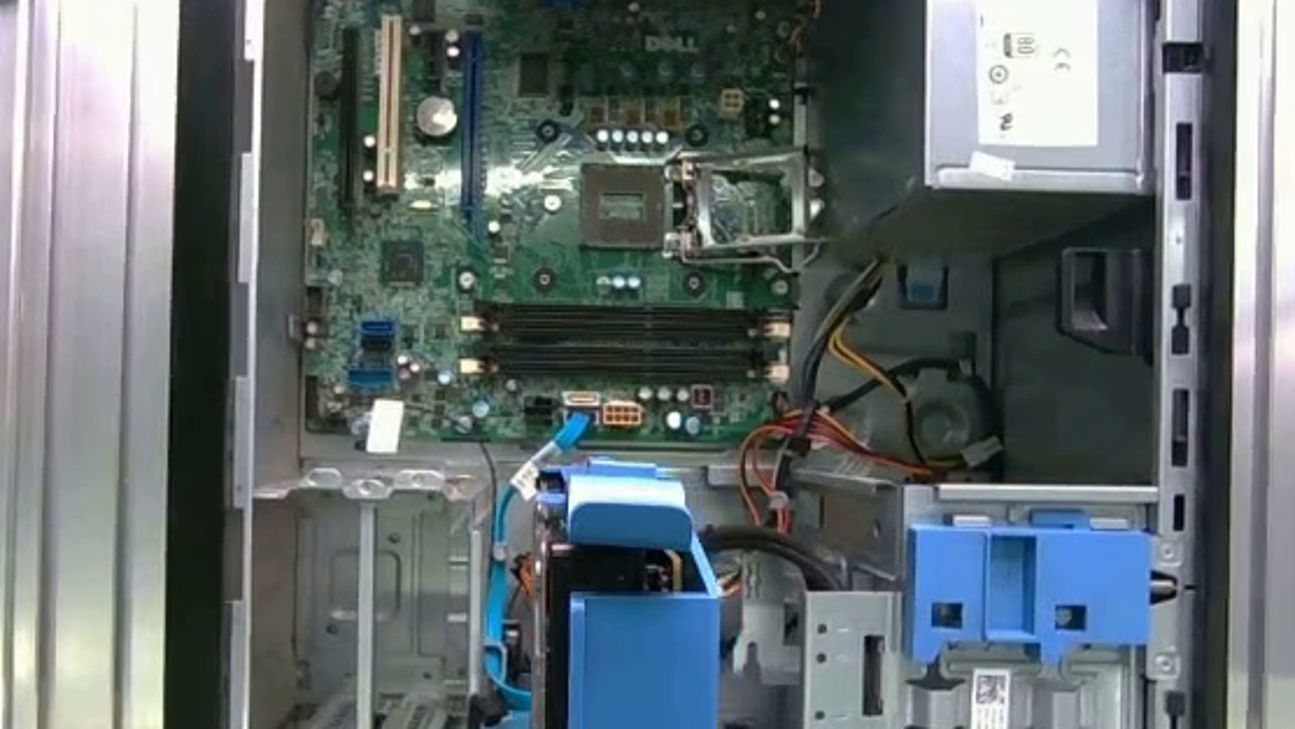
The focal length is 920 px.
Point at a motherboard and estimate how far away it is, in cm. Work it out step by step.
Pixel: (553, 150)
Edges: (307, 179), (801, 199)
Size in pixels = sqrt((801 - 307)**2 + (199 - 179)**2) = 494 px
Actual size ~ 24.5 cm
Depth = focal length * actual size / size in pixels = 920 * 24.5 / 494 = 45.6 cm
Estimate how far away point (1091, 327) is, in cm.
32.6
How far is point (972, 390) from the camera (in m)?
0.468
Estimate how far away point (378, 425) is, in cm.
40.0
